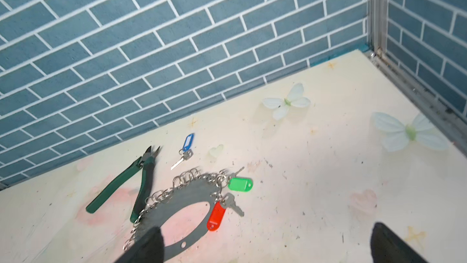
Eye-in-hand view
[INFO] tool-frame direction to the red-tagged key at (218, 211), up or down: Down.
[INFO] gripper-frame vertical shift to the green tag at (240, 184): 20 cm down.
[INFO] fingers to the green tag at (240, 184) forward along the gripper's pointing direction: 24 cm.
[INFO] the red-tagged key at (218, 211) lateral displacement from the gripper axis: 7 cm to the left.
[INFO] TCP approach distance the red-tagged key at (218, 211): 20 cm.
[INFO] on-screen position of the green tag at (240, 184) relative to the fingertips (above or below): Above.
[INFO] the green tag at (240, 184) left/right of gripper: Left.
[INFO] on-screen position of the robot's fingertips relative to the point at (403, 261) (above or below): Above.
